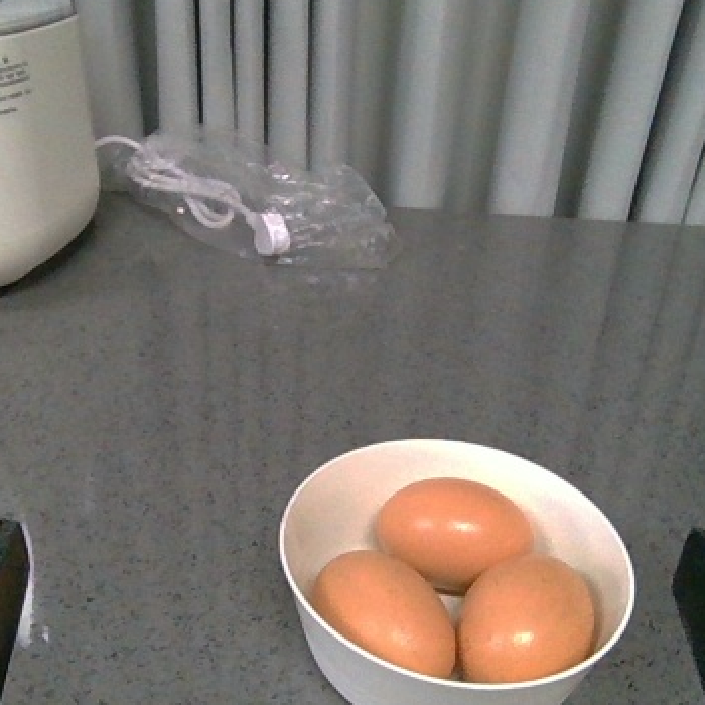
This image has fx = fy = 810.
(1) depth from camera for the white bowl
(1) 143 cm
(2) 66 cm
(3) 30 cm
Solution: (3) 30 cm
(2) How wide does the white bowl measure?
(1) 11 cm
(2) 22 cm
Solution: (1) 11 cm
